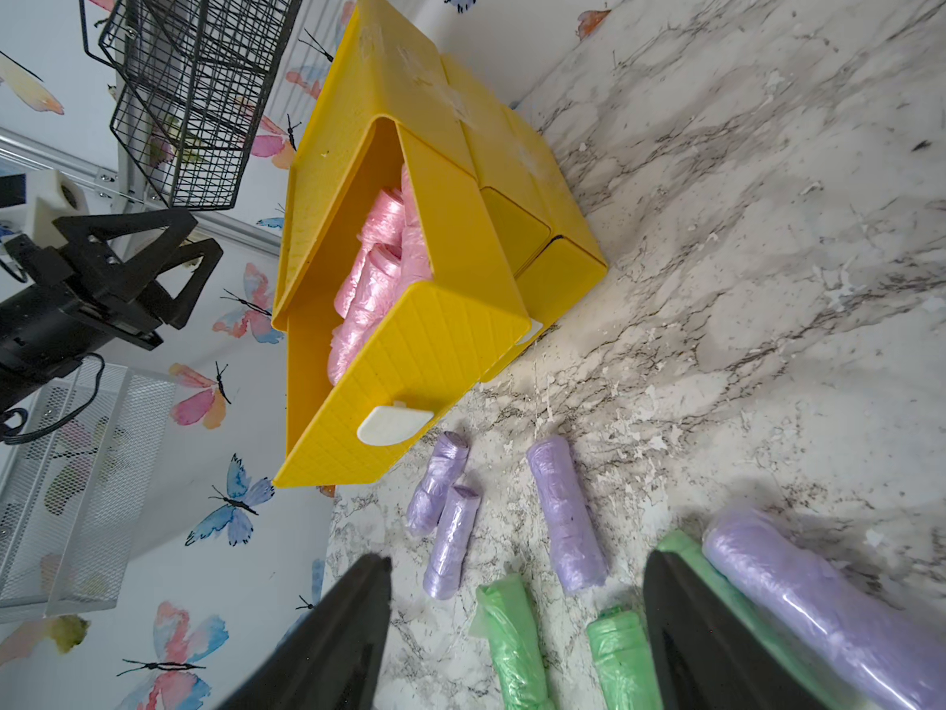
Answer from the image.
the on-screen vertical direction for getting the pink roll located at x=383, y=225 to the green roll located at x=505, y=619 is down
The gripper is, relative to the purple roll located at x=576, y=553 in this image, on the left.
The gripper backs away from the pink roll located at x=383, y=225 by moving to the right.
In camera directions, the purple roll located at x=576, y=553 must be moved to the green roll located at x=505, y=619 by 5.1 cm to the left, 6.3 cm down and 2.9 cm forward.
